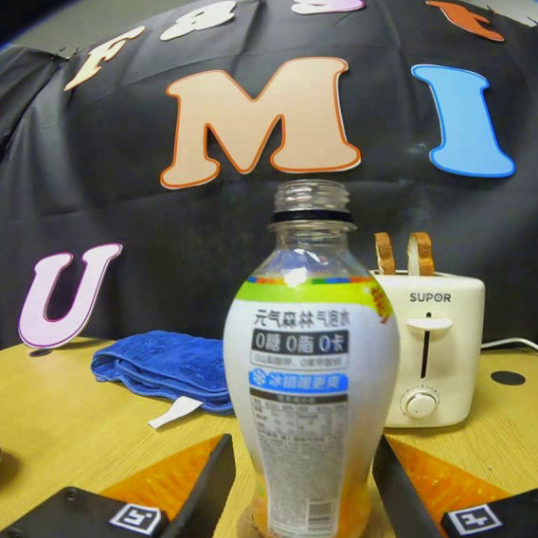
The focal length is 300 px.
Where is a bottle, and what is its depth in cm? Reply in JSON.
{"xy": [312, 331], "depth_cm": 8.5}
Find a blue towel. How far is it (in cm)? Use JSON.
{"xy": [169, 364], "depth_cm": 39.6}
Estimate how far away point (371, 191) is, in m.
0.478
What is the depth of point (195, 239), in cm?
55.9
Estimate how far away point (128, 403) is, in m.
0.328
